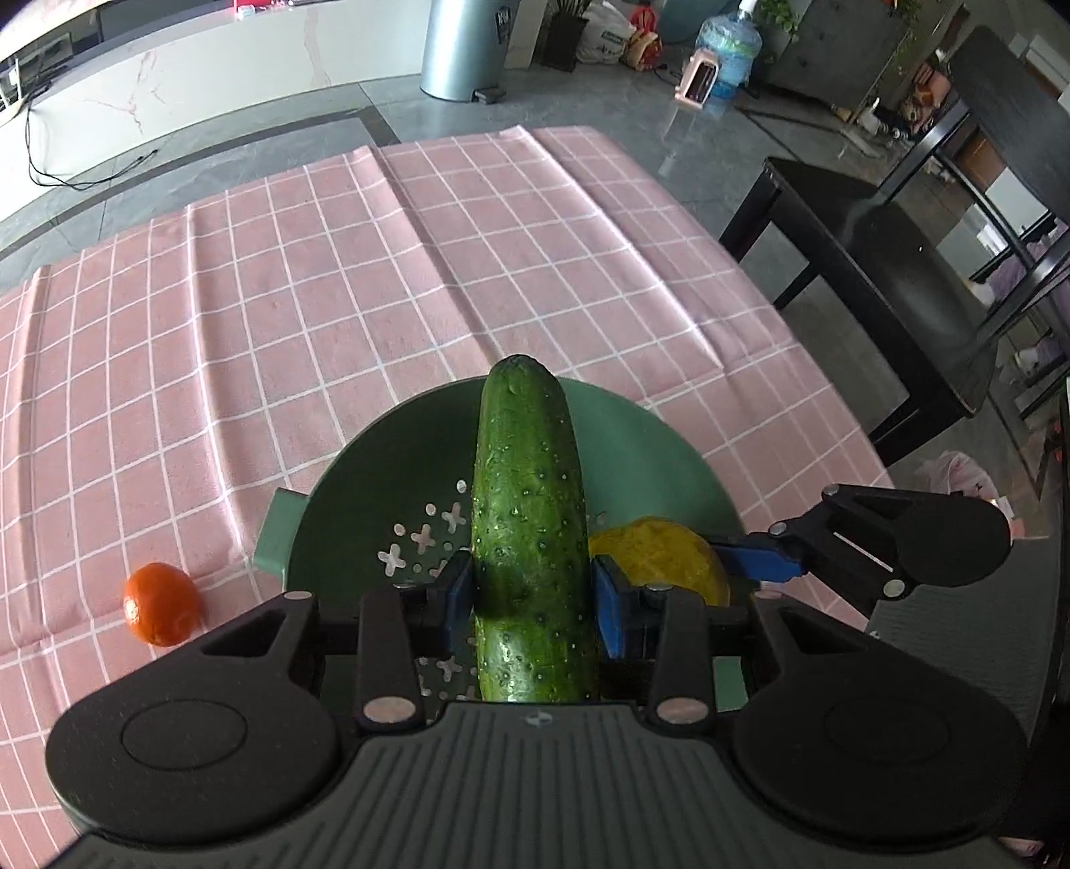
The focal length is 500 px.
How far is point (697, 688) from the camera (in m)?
0.065
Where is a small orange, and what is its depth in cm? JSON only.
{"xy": [161, 601], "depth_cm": 17.7}
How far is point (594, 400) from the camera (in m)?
0.230
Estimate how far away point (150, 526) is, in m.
0.219
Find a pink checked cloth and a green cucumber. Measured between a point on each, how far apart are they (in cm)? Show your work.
Pink checked cloth: at (194, 366), depth ≈ 26.7 cm
Green cucumber: at (536, 641), depth ≈ 12.3 cm
Difference across the image ≈ 24.5 cm
Depth difference = 26.7 - 12.3 = 14.4 cm
Distance = sqrt(difference across the image^2 + depth difference^2) = sqrt(24.5^2 + 14.4^2) = 28.4 cm
